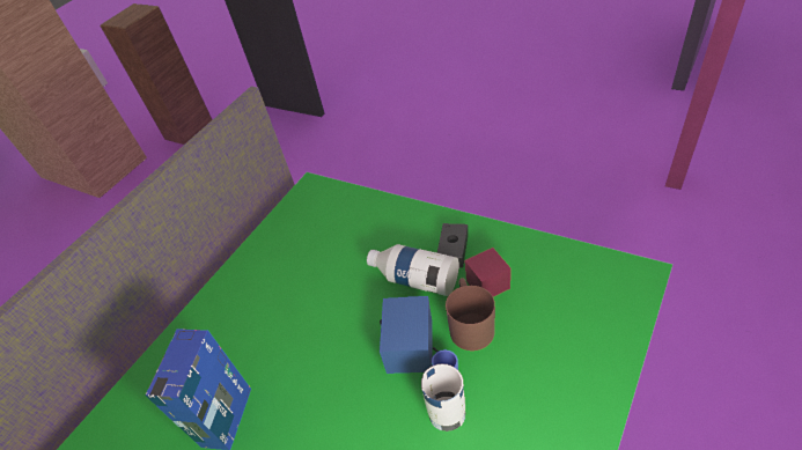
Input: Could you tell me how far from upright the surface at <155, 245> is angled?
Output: 0°
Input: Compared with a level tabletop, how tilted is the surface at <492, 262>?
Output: 0°
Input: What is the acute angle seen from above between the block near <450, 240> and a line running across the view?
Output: 79°
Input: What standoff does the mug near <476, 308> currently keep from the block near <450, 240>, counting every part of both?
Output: 0.07 m
